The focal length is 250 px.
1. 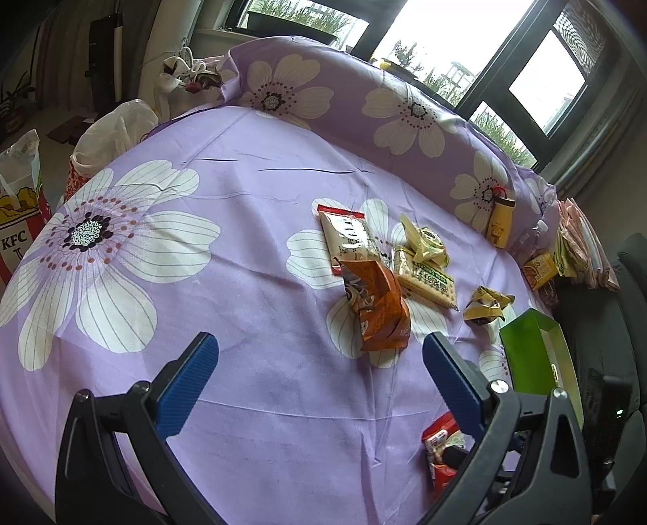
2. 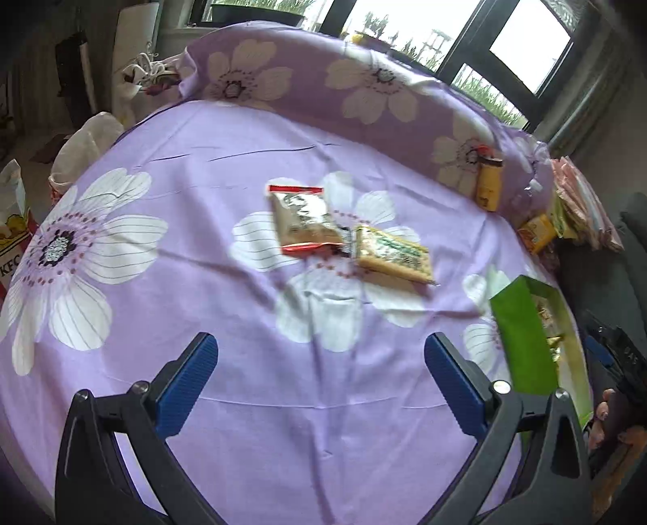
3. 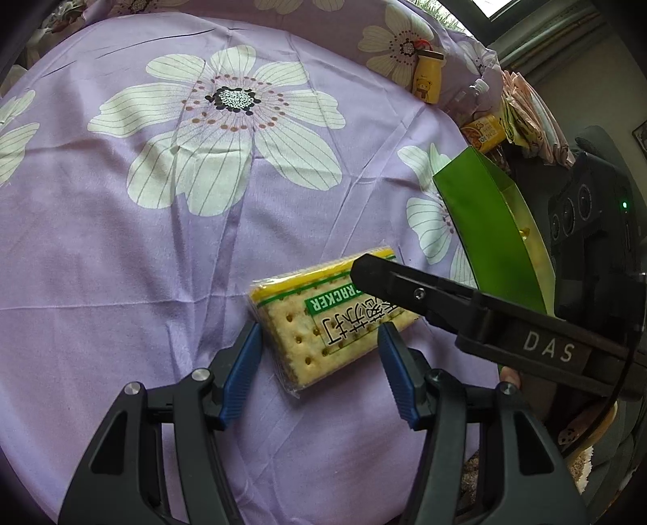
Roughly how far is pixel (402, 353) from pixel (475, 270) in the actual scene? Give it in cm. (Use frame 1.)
29.4 cm
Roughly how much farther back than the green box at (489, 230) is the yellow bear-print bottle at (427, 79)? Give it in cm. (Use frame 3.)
19.7 cm
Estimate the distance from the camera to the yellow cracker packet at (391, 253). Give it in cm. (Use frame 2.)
27.9 cm
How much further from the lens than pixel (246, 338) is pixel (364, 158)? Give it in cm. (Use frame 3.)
13.0 cm
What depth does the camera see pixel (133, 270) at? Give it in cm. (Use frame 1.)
15.8 cm
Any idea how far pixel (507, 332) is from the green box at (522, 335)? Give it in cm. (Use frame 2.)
2.9 cm
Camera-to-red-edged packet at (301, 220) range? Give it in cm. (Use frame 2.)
26.4 cm
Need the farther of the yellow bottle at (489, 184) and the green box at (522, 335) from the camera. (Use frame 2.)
the yellow bottle
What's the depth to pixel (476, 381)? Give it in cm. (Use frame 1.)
6.7 cm
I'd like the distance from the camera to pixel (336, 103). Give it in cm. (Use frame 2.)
45.6 cm
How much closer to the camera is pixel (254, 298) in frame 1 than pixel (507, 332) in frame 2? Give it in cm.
8.0 cm
